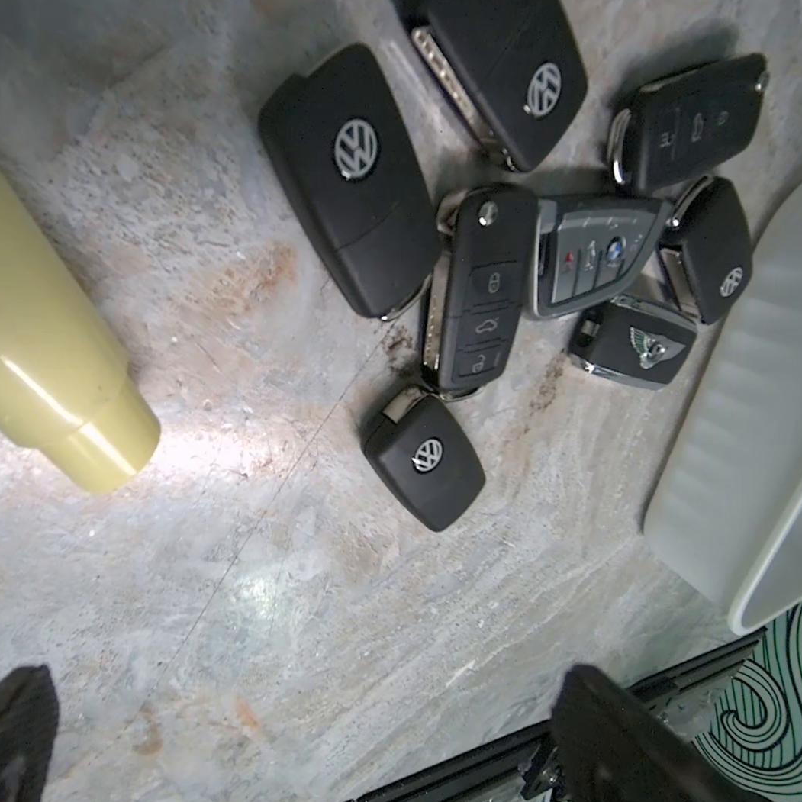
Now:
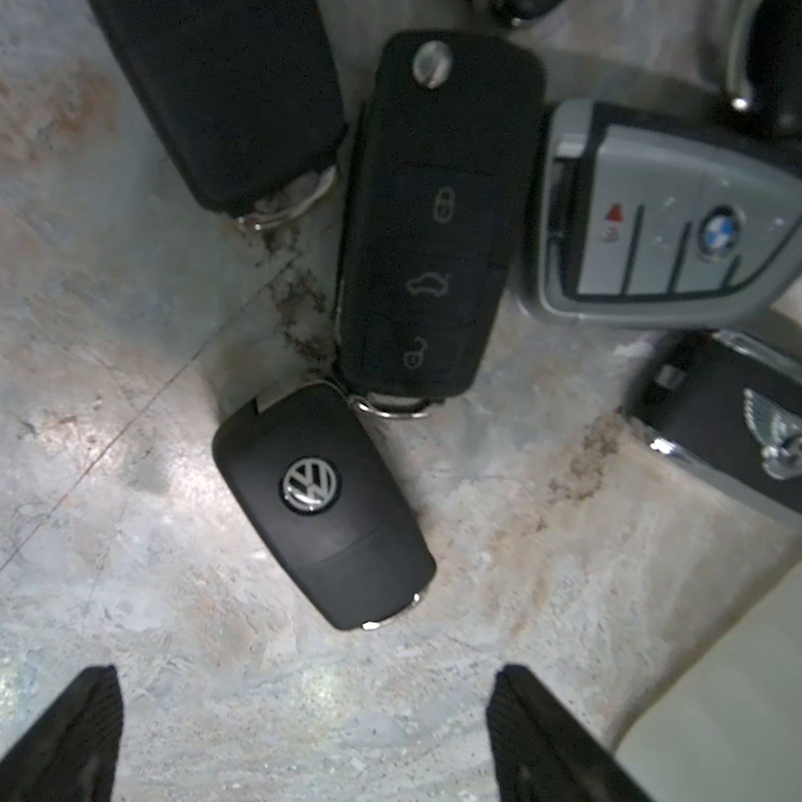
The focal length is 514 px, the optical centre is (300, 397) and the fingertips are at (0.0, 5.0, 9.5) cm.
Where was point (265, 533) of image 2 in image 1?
[400, 492]
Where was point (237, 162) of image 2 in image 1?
[392, 292]
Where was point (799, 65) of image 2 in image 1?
[646, 160]
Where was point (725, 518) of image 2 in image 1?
[615, 392]
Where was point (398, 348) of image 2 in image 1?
[470, 363]
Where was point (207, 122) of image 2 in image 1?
[380, 277]
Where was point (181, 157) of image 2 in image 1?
[361, 297]
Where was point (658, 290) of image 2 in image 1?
[588, 289]
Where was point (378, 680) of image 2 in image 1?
[444, 554]
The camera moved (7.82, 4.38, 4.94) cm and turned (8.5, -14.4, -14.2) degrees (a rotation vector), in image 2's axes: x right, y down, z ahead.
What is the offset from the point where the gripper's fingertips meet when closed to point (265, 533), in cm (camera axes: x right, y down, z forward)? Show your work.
Match in image 1: (400, 492)
Lens distortion: small
Without the rotation = (400, 492) rotated by (-8.5, 14.4, 14.2) degrees = (510, 627)
Shift in x = 510 − 265 = 245 px
Pixels from centre = 510 − 300 = 210 px
Depth = (focal length × move right − pixels from centre × move ahead) ÷ shift = (514 × 7.82 − 210 × 4.94) ÷ 245 = (4019.48 − 1037.4) ÷ 245 = 2982.08 ÷ 245 = 12.2 cm
Right of the camera ≈ -0.8 cm
Down from the camera ≈ 3.0 cm
Offset = (right, down, depth) − fingertips = (-0.8, 3.0, 12.2) − (0.0, 5.0, 9.5) = (-0.8, -2.0, 2.7) cm
Would the fingertips close on that exact spot? no
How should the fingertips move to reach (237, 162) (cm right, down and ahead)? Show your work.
Match in image 1: (392, 292)
Lens distortion: small
Without the rotation = (392, 292) rotated by (-8.5, 14.4, 14.2) degrees = (547, 408)
Shift in x = 547 − 237 = 310 px
Pixels from centre = 547 − 300 = 247 px
Depth = (focal length × move right − pixels from centre × move ahead) ÷ shift = (514 × 7.82 − 247 × 4.94) ÷ 310 = (4019.48 − 1220.18) ÷ 310 = 2799.3 ÷ 310 = 9.0 cm
Right of the camera ≈ -1.1 cm
Down from the camera ≈ -3.9 cm
Offset = (right, down, depth) − fingertips = (-1.1, -3.9, 9.0) − (0.0, 5.0, 9.5) = (-1.1, -8.9, -0.5) cm
Would the fingertips close on that exact spot? no
